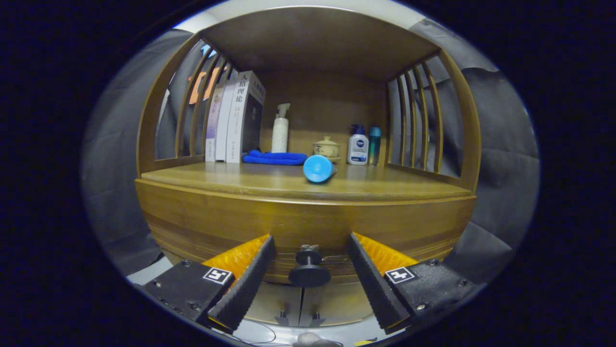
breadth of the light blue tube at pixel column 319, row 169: 3.3cm
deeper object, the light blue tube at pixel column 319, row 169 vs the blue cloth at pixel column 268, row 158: the blue cloth
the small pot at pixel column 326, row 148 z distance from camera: 40.7cm
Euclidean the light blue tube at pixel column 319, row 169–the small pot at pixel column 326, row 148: 24.9cm
